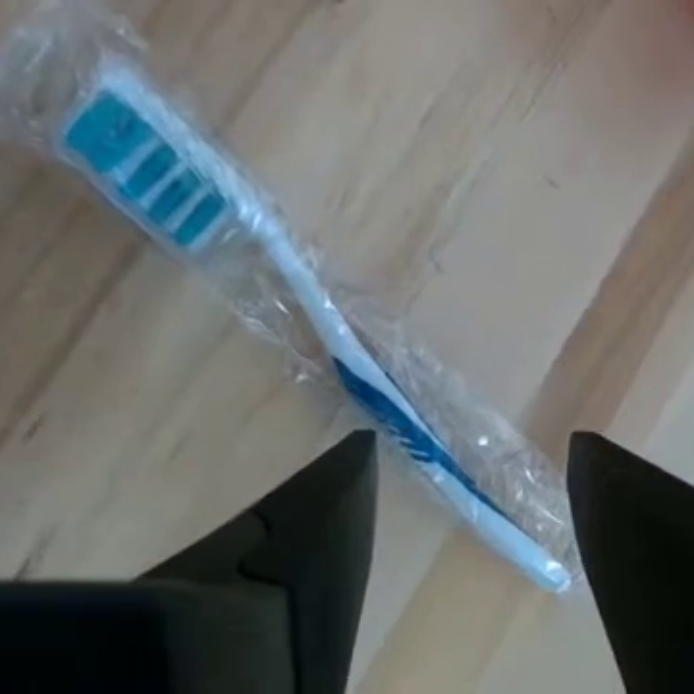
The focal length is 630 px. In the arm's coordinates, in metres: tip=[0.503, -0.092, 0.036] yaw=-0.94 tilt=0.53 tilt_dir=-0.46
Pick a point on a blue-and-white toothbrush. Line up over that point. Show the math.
Blue-and-white toothbrush: pixel (398, 415)
Going straight down, the gripper lands at: (383, 411)
Gap right in the image ≈ 0.003 m
Gap up in the image ≈ -0.001 m
Image right, in the arm's axes = (cos(yaw), sin(yaw)) = (cos(-0.94), sin(-0.94)) = (0.590, -0.808)
Image up, in the arm's axes = (-sin(yaw), cos(yaw)) = (0.808, 0.590)
Move = gap right * image right + gap up * image up = 0.003 * (0.590, -0.808) + (-0.001) * (0.808, 0.590) = (0.001, -0.003) m
Target = tip + move = (0.503, -0.092) + (0.001, -0.003) = (0.504, -0.095) m
Length of the move = sqrt(0.001^2 + (-0.003)^2) = 0.003 m
Lined up to begin with (within 0.02 m)? 0.003 < 0.02, so yes
